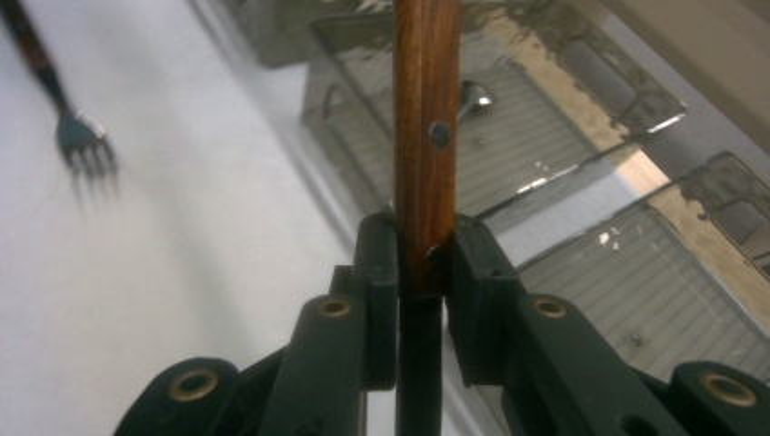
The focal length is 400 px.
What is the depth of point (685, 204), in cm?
33.5
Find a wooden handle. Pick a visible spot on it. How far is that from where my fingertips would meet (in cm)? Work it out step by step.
Where the fingertips would meet: pixel (415, 241), depth ≈ 11.2 cm
Wooden handle: pixel (425, 57), depth ≈ 7.4 cm
Ahead = object depth - fingertip depth = 7.4 - 11.2 = -3.8 cm
Right of the fingertips ≈ -0.1 cm
Down from the fingertips ≈ -3.7 cm
Straight-line distance = √(ahead² + right² + down²) = √((-3.8)² + (-0.1)² + (-3.7)²) = 5.3 cm
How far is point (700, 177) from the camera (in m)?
0.319
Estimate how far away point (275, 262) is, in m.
0.231
